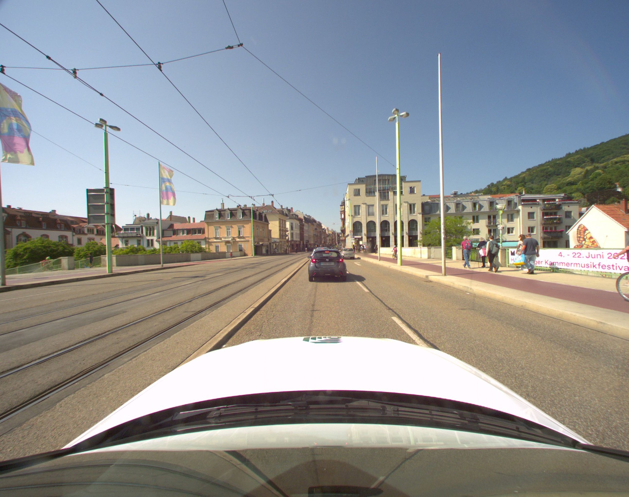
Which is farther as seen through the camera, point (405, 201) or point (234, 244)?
point (234, 244)

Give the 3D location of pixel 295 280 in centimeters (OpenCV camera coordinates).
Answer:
(-110, 155, 1114)

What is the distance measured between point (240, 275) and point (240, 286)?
4.31 meters

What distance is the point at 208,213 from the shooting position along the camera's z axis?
5380 cm

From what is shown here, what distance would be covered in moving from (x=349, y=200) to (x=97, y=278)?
38545mm

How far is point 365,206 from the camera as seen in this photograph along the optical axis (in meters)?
49.1

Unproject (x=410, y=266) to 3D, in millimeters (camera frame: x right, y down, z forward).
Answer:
(5864, 1210, 15128)

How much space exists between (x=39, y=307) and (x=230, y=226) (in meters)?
48.2

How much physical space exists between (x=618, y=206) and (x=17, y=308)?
6141 centimetres

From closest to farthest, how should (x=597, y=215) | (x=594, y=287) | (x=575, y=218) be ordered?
(x=594, y=287) < (x=597, y=215) < (x=575, y=218)

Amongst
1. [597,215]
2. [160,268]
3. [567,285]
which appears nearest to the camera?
[567,285]

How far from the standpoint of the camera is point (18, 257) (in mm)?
43123

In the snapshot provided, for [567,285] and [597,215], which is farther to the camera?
[597,215]

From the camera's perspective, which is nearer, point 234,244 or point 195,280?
point 195,280

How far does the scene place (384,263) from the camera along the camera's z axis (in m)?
19.0

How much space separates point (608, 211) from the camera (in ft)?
112

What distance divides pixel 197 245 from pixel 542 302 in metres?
47.2

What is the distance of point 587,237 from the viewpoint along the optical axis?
120ft

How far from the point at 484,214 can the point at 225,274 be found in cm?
5174

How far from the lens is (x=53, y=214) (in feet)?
231

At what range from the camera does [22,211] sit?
204 feet

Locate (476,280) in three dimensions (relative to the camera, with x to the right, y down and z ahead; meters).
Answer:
(5.88, 1.22, 8.77)

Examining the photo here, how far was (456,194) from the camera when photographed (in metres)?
64.2
